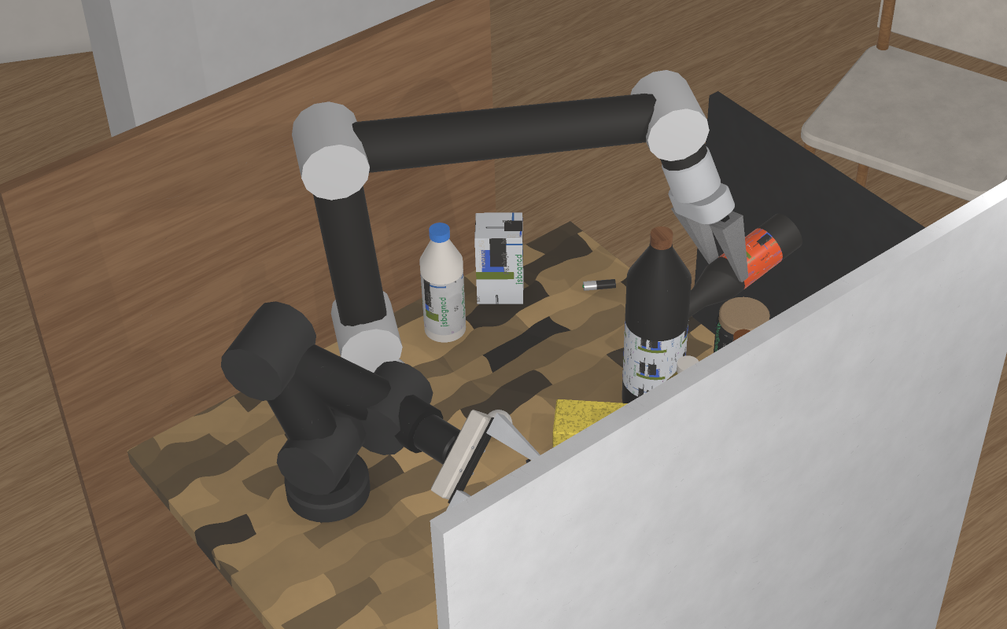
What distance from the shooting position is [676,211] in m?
2.391

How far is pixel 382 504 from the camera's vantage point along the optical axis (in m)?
2.287

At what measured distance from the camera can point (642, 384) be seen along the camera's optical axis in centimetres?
235.3

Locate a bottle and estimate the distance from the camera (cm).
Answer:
[758, 260], 242.4 cm

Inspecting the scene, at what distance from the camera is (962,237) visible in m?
1.792

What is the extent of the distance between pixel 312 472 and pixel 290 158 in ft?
1.906

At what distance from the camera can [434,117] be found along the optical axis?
2164 millimetres

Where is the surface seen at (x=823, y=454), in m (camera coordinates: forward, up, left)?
(1.868, -0.157, -0.358)

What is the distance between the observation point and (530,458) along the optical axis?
214.5 cm

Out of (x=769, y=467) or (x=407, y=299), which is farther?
(x=407, y=299)

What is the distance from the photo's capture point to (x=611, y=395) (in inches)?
95.70

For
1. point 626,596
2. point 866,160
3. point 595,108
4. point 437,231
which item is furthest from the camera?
point 866,160

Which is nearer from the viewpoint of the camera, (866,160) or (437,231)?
(437,231)

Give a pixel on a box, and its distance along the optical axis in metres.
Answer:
(499, 258), 2.516 metres

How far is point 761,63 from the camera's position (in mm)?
4624

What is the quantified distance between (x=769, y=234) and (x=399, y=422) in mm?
624

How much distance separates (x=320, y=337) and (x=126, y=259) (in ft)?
1.498

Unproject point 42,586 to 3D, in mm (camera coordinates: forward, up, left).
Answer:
(3335, -543, 919)

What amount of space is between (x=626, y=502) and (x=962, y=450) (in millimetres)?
651
